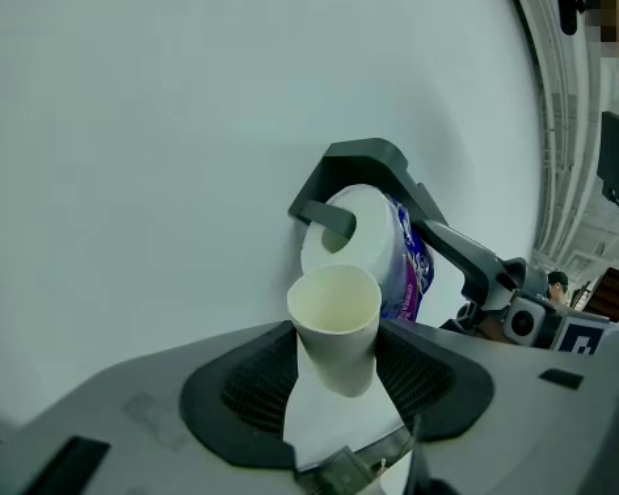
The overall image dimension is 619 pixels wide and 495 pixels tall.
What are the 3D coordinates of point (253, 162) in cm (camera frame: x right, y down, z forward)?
(-5.8, -8.5, 18.8)

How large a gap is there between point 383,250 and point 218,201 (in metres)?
0.162

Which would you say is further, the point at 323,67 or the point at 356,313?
the point at 323,67

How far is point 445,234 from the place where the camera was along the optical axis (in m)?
0.149

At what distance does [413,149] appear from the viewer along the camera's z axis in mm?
267

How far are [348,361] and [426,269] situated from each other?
0.121 m

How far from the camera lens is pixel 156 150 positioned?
14.7cm

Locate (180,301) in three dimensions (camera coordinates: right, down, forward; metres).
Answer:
(-0.146, 0.063, 0.207)

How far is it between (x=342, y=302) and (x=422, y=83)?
36.2cm

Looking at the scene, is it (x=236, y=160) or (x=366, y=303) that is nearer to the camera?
(x=366, y=303)

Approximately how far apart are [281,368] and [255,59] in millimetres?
249

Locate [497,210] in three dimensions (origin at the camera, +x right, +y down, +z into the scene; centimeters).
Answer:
(69.9, -12.1, 54.2)

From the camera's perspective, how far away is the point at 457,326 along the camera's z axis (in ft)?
0.543

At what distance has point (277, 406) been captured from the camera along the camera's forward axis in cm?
8.1

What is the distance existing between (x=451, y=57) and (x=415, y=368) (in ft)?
1.690

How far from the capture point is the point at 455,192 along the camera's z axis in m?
0.361

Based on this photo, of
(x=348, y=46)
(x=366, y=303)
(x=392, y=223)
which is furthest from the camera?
(x=348, y=46)

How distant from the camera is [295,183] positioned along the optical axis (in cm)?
21.4

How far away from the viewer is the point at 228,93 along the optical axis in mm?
152

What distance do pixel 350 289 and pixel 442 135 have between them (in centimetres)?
37.3

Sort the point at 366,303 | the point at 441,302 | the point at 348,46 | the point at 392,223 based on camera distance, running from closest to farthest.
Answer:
the point at 366,303 → the point at 392,223 → the point at 348,46 → the point at 441,302

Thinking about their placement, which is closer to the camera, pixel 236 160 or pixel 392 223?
pixel 392 223

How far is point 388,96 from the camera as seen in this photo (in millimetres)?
216
